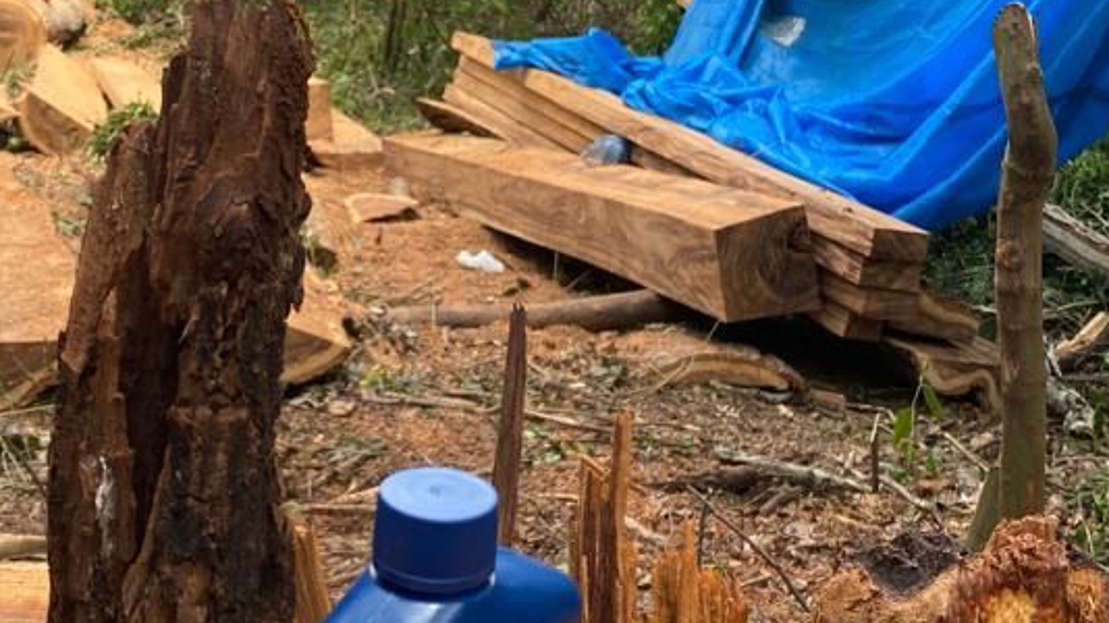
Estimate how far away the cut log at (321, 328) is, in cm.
437.1
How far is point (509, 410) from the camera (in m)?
1.39
